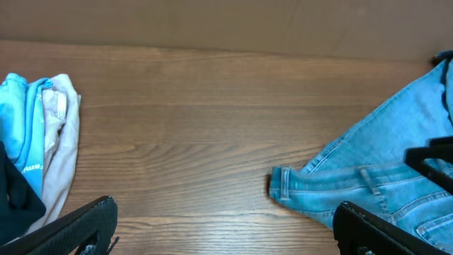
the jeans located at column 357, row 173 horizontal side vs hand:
Right
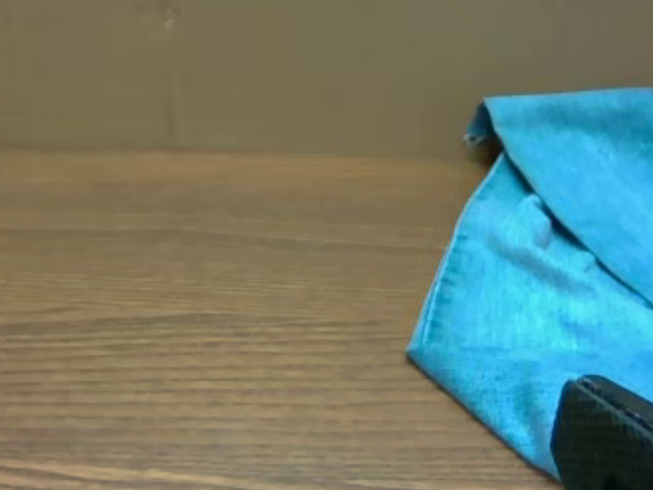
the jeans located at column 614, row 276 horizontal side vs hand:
Right
